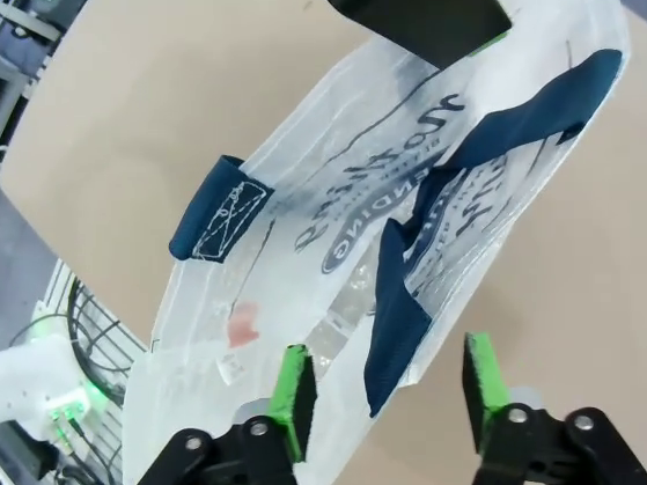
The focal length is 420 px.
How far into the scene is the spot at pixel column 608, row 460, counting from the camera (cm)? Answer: around 7.2 cm
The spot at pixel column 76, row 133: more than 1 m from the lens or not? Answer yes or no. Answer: no
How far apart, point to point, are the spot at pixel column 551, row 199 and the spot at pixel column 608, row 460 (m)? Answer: around 0.316 m
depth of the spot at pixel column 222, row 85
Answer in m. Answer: around 0.447 m
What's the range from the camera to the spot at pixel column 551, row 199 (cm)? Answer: around 34.2 cm
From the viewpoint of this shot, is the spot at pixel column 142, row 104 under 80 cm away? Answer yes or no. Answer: yes
